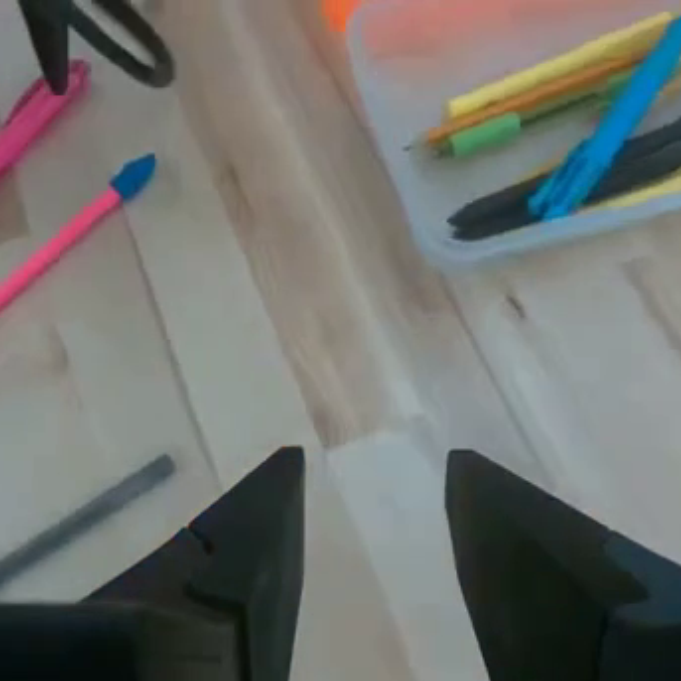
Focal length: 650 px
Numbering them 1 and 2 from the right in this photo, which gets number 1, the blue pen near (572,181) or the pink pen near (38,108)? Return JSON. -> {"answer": "the blue pen"}
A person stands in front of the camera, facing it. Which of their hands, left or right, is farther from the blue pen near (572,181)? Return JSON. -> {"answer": "right"}
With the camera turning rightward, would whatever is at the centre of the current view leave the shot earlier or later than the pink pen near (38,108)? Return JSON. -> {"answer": "later"}
